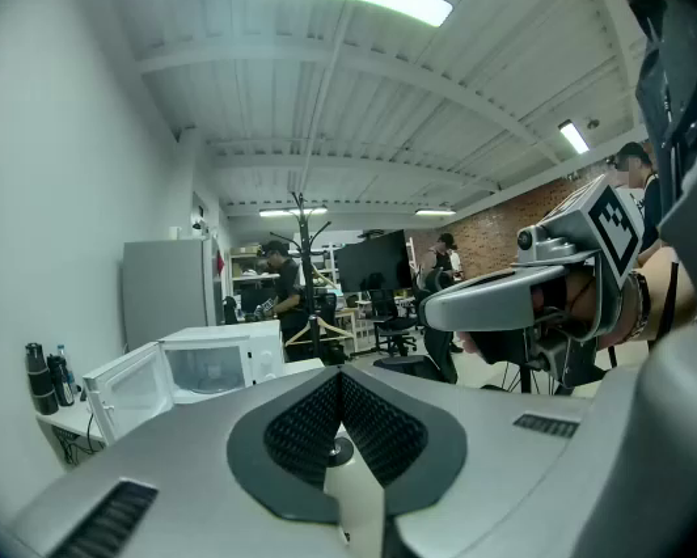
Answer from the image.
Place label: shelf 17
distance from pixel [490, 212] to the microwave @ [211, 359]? 5.68 m
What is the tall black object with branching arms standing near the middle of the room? A coat rack.
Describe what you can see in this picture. A gripper is in the foreground of a workshop-like room with an open microwave, a grey fridge, a coat rack, a large dark screen, office chairs and several people, while a hand-held device with a black-and-white marker is on the right.
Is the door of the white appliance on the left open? Yes, it's open.
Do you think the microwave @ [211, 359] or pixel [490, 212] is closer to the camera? The microwave @ [211, 359]
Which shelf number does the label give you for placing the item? Shelf 17.
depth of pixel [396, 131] 2.05 m
